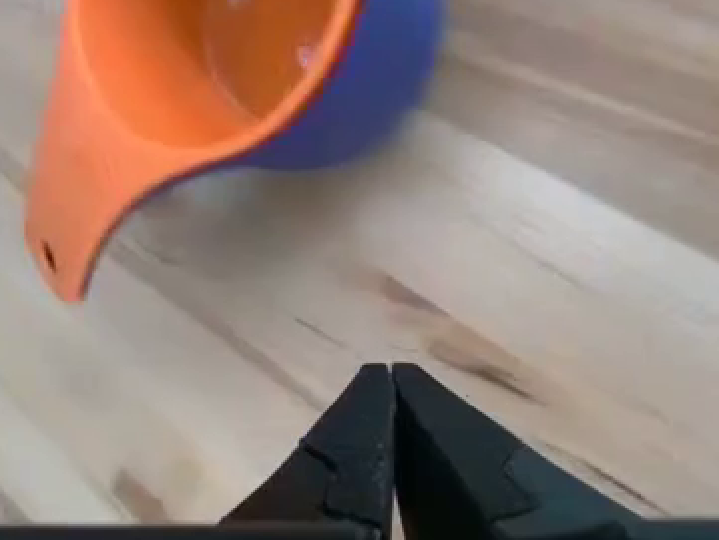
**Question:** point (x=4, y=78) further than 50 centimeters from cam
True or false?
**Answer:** false

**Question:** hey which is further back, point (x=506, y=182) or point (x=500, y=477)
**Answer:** point (x=506, y=182)

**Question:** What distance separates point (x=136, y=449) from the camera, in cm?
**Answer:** approximately 23.5 centimeters

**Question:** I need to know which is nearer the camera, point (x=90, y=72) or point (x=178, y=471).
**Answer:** point (x=90, y=72)

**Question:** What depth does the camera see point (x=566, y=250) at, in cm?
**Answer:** approximately 16.3 centimeters

